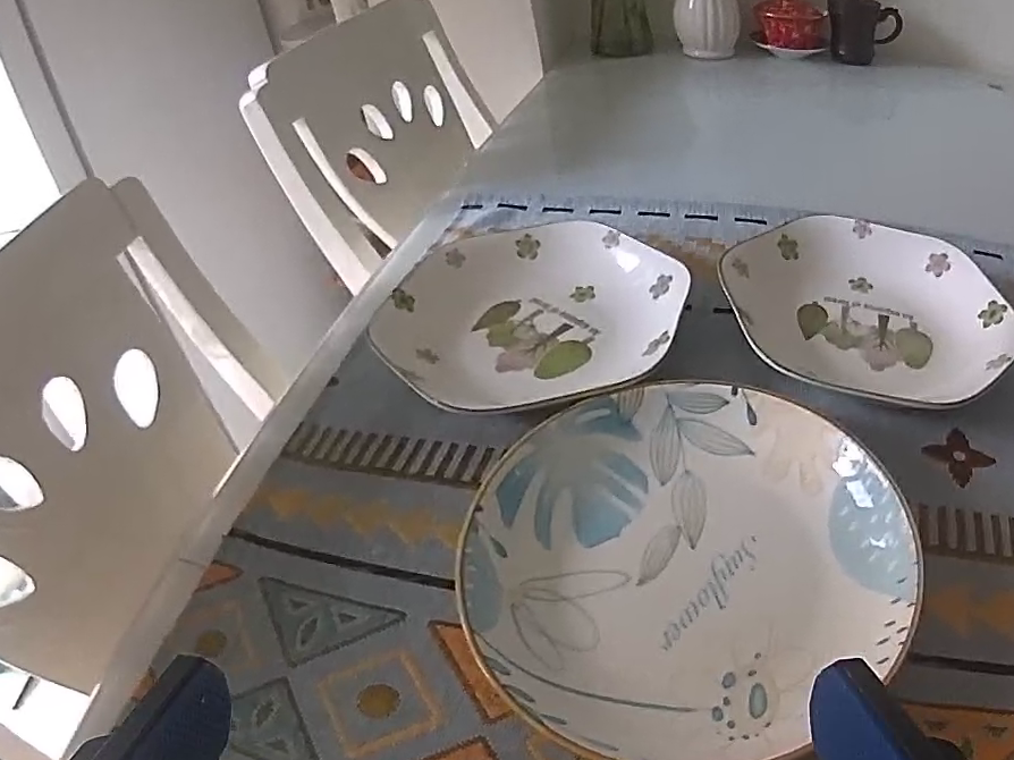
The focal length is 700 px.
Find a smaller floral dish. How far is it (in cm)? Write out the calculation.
Position in the image: (524, 317)
Edge pixels: (370, 341), (687, 294)
Size in pixels = sqrt((687 - 370)^2 + (341 - 294)^2) = 320 px
Real size ≈ 19.0 cm
Depth = focal length * real size / size in pixels = 700 * 19.0 / 320 = 41.6 cm
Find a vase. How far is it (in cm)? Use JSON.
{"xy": [707, 19], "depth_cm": 77.0}
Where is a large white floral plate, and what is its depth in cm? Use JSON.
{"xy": [676, 552], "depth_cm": 30.3}
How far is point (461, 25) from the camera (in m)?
0.81
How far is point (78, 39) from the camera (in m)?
0.69
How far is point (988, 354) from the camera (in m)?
0.33
